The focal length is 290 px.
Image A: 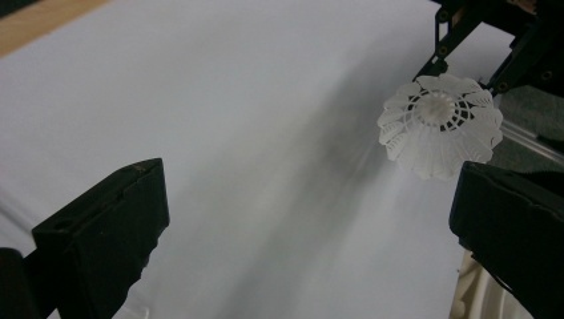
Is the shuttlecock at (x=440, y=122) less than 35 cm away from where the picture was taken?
Yep.

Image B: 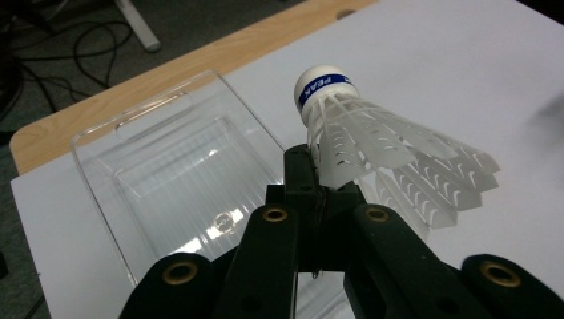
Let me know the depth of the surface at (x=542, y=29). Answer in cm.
46.8 cm.

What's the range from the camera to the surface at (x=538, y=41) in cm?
45.4 cm.

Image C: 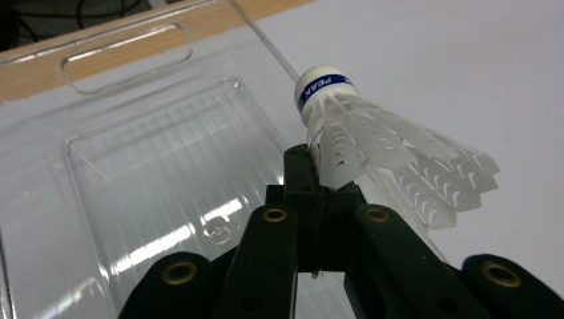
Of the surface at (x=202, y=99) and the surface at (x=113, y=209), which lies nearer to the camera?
The surface at (x=113, y=209).

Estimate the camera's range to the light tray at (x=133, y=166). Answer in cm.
21.7 cm.

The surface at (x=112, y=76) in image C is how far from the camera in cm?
25.8 cm.

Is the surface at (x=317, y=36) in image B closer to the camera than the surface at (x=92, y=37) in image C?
Nope.

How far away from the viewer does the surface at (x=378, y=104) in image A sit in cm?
33.2 cm.

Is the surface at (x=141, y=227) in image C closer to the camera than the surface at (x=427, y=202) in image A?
Yep.

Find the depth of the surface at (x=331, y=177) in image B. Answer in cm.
8.6 cm.

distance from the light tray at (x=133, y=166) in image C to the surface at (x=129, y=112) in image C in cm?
5.3 cm.

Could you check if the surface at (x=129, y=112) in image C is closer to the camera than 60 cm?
Yep.

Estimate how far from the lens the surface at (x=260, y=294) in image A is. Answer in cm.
21.6 cm.

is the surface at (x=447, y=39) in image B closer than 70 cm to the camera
Yep.

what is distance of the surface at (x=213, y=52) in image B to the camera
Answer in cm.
46.2 cm.

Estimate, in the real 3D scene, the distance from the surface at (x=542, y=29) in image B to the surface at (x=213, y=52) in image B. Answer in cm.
53.5 cm.

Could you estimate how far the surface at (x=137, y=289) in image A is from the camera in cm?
20.9 cm.

